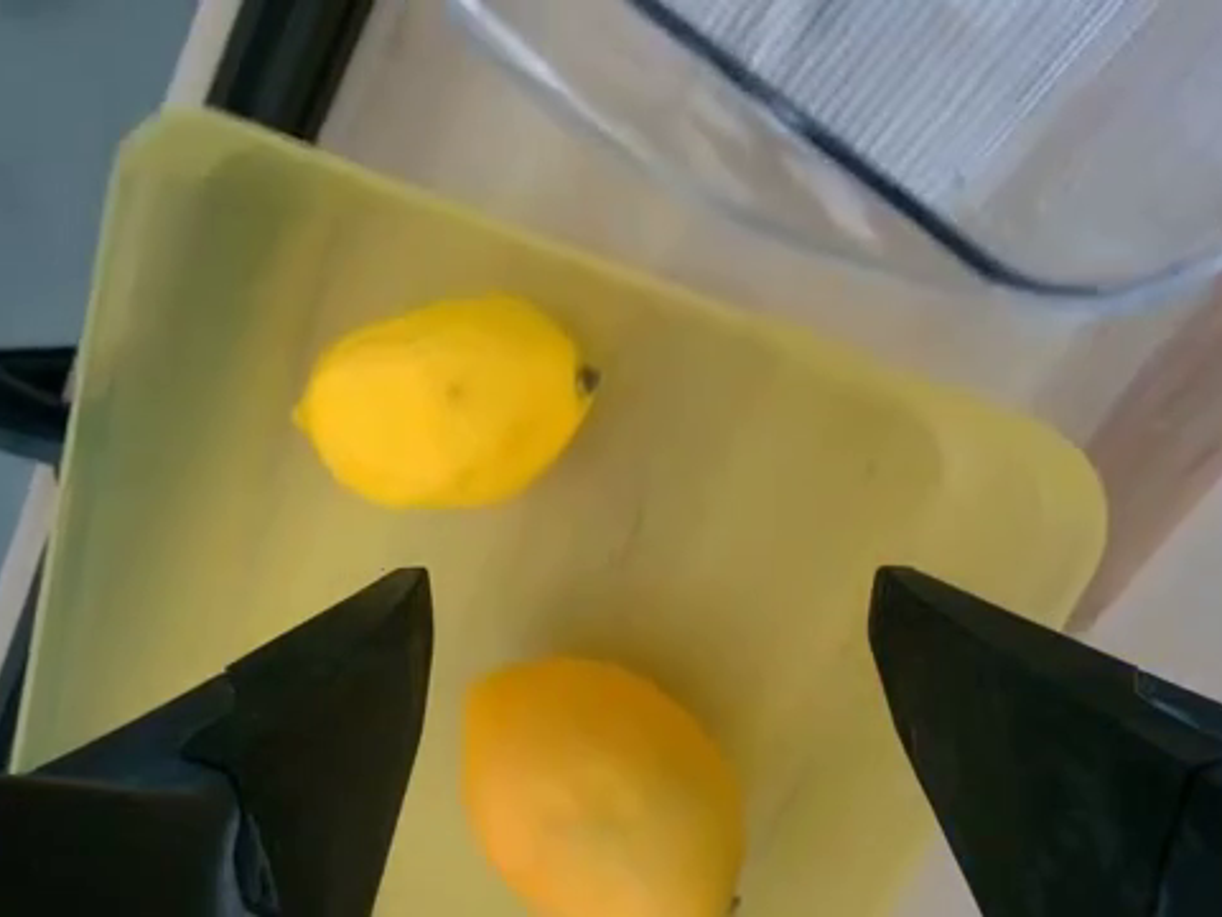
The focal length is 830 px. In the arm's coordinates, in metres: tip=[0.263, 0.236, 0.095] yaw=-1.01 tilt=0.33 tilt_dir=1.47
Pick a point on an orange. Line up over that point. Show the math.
Orange: pixel (599, 780)
Spot straight below the gripper: (725, 487)
Error right in the image ≈ -0.021 m
Error up in the image ≈ -0.059 m
Image right, in the arm's axes = (cos(yaw), sin(yaw)) = (cos(-1.01), sin(-1.01)) = (0.532, -0.847)
Image up, in the arm's axes = (-sin(yaw), cos(yaw)) = (0.847, 0.532)
Move = error right × image right + error up × image up = -0.021 × (0.532, -0.847) + (-0.059) × (0.847, 0.532) = (-0.061, -0.014) m
Target = tip + move = (0.263, 0.236) + (-0.061, -0.014) = (0.202, 0.222) m
Distance to move = √((-0.061)² + (-0.014)²) = 0.063 m
Lined up to begin with (within 0.02 m)? 0.063 ≥ 0.02, so no
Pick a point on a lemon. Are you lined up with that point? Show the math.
Lemon: pixel (446, 398)
Spot straight below the gripper: (725, 487)
Error right in the image ≈ -0.053 m
Error up in the image ≈ 0.024 m
Image right, in the arm's axes = (cos(yaw), sin(yaw)) = (cos(-1.01), sin(-1.01)) = (0.532, -0.847)
Image up, in the arm's axes = (-sin(yaw), cos(yaw)) = (0.847, 0.532)
Move = error right × image right + error up × image up = -0.053 × (0.532, -0.847) + 0.024 × (0.847, 0.532) = (-0.008, 0.058) m
Target = tip + move = (0.263, 0.236) + (-0.008, 0.058) = (0.255, 0.294) m
Distance to move = √((-0.008)² + 0.058²) = 0.059 m
Lined up (within 0.02 m)? 0.059 ≥ 0.02, so no
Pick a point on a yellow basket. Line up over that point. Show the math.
Yellow basket: pixel (775, 467)
Spot straight below the gripper: (725, 487)
Error right in the image ≈ 0.013 m
Error up in the image ≈ 0.005 m
Image right, in the arm's axes = (cos(yaw), sin(yaw)) = (cos(-1.01), sin(-1.01)) = (0.532, -0.847)
Image up, in the arm's axes = (-sin(yaw), cos(yaw)) = (0.847, 0.532)
Move = error right × image right + error up × image up = 0.013 × (0.532, -0.847) + 0.005 × (0.847, 0.532) = (0.011, -0.008) m
Target = tip + move = (0.263, 0.236) + (0.011, -0.008) = (0.274, 0.228) m
Distance to move = √(0.011² + (-0.008)²) = 0.014 m
Lined up to begin with (within 0.02 m)? 0.014 < 0.02, so yes
